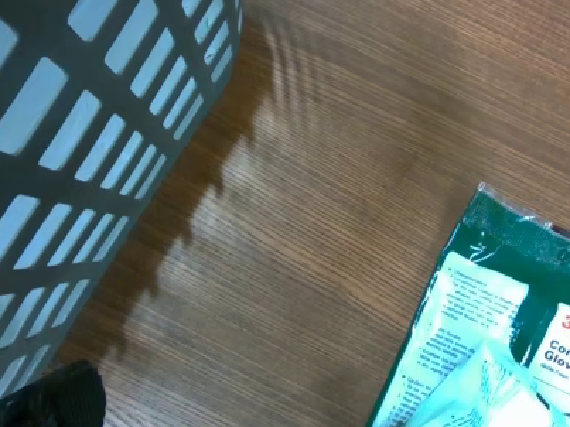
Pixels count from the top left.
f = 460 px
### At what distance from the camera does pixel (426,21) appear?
about 298 mm

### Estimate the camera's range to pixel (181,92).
about 219 mm

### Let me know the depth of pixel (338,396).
about 269 mm

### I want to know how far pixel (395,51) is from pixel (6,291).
about 249 mm

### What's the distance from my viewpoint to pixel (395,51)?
about 297 mm

